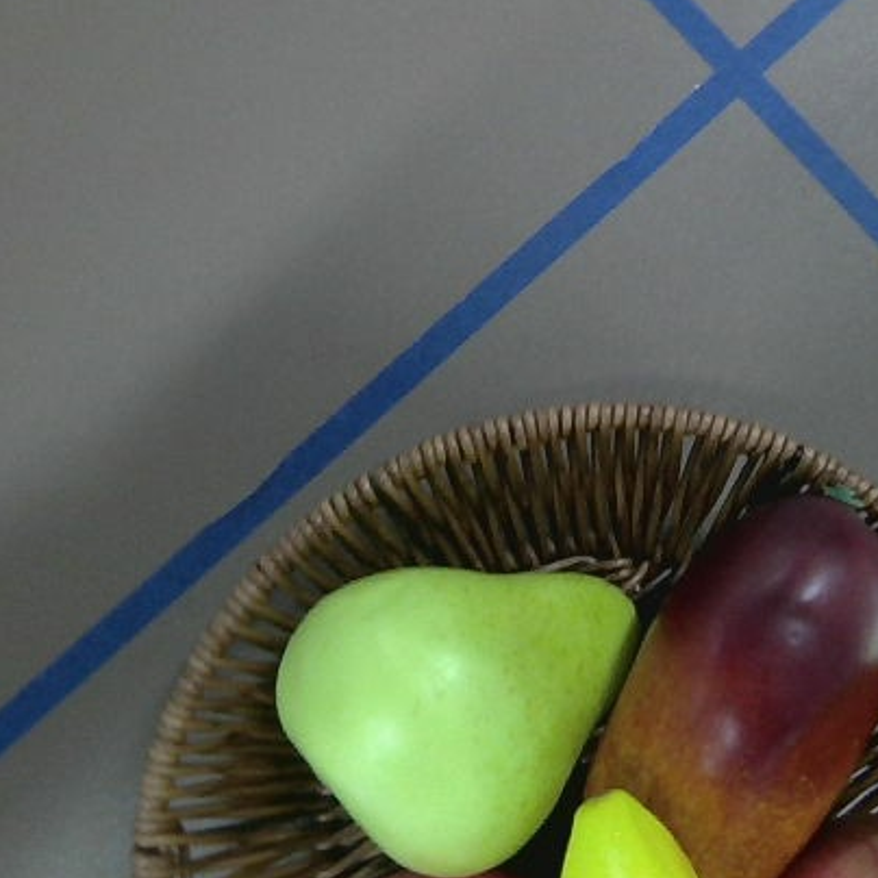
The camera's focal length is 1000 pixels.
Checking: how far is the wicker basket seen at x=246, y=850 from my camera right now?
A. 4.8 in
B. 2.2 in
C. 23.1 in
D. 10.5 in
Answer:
D
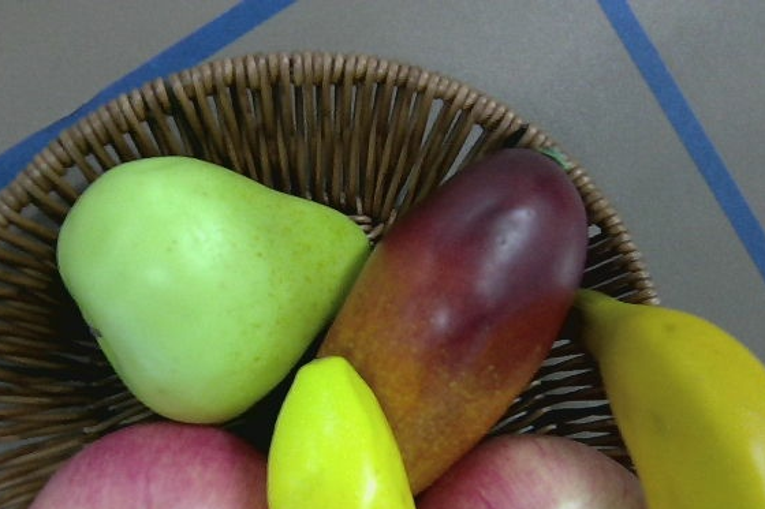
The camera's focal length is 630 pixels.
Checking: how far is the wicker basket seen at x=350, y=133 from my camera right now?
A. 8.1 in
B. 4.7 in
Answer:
A
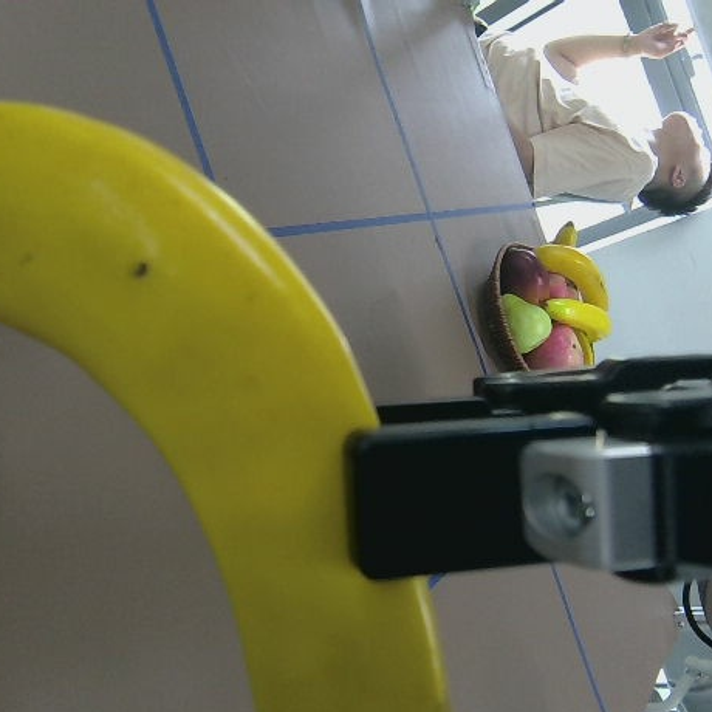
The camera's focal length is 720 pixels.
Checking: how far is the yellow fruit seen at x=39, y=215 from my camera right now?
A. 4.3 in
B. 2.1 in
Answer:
A
